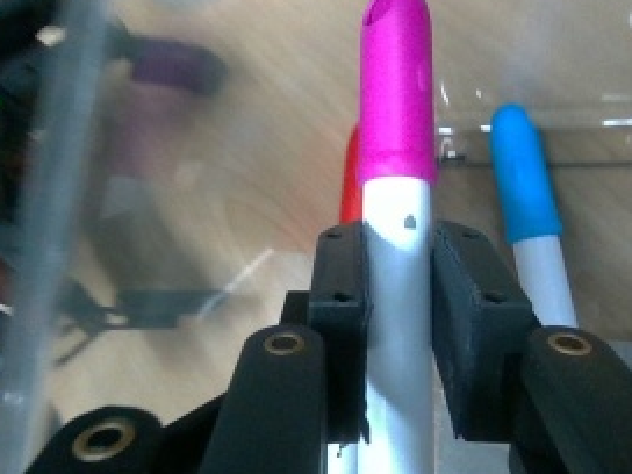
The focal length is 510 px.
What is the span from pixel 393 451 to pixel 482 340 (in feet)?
0.093

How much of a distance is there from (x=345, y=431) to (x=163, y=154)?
0.613 feet

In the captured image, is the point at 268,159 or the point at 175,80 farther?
the point at 175,80

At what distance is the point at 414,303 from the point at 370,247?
0.015 meters

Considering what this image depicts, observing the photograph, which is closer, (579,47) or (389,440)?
(389,440)

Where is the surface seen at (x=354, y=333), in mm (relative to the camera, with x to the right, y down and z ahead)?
(6, 15, 79)

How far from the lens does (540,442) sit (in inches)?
2.63

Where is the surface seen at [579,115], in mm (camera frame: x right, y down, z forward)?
(94, -44, 174)

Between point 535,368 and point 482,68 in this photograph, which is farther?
point 482,68

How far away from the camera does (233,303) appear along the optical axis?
0.698 ft

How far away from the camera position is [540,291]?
0.495 ft

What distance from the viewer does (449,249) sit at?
0.091 m

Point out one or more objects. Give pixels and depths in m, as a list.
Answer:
- pink-capped marker [398, 140]: 0.103 m

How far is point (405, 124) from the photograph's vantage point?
0.104m

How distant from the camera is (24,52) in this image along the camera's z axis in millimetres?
190

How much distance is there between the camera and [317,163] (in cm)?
20.9

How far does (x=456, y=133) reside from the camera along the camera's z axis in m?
0.189

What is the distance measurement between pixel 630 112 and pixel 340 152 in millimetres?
106
